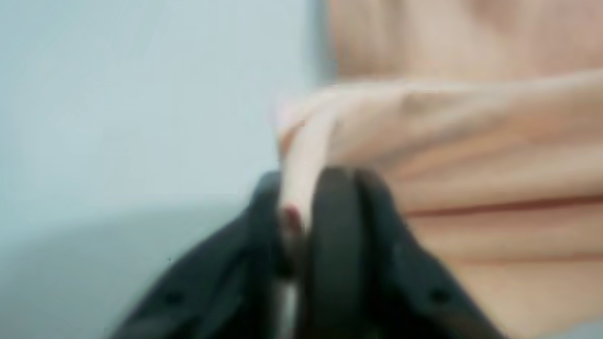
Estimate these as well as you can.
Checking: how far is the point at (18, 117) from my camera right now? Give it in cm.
The camera is 29.9 cm from the point at (18, 117).
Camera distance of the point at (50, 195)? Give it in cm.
Depth: 28.8 cm.
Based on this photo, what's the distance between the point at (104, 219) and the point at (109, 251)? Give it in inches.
Roughly 0.6 in.
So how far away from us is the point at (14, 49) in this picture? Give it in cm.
The camera is 30.3 cm from the point at (14, 49).
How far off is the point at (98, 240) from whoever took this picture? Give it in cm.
27.5 cm.
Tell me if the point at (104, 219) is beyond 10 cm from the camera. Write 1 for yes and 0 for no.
1
